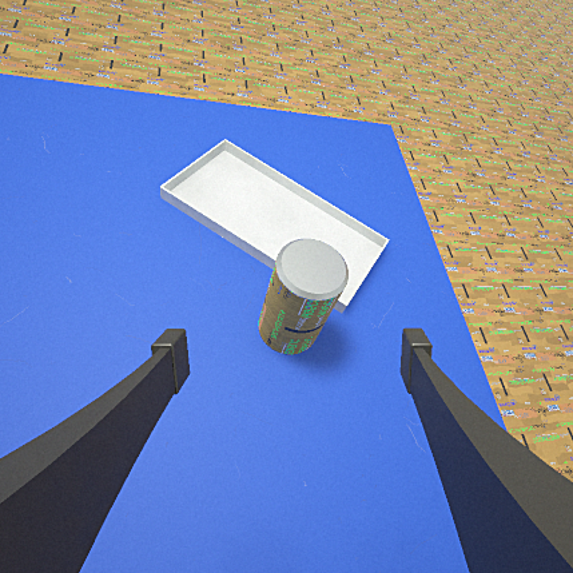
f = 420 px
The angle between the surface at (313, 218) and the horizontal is 0°.
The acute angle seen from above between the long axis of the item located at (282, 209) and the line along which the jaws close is 30°.
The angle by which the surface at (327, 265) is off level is 0°.
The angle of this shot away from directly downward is 34°.
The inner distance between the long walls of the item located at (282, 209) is 0.123 m.
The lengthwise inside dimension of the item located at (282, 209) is 0.260 m.
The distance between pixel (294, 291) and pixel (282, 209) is 0.234 m.
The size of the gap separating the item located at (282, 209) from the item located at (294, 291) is 0.023 m.
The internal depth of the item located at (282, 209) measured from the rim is 0.017 m.
